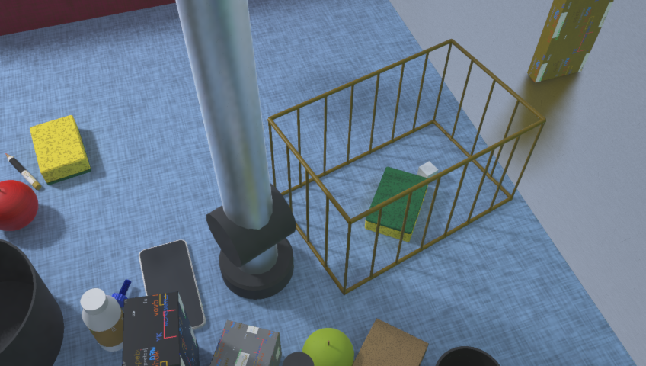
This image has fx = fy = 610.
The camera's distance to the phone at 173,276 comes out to 87.4 cm.
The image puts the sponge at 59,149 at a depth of 98.6 cm.
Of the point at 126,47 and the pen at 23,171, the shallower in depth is the pen at 23,171.
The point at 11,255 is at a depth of 80.9 cm.
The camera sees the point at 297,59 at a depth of 118.0 cm.
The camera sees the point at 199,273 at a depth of 88.7 cm.
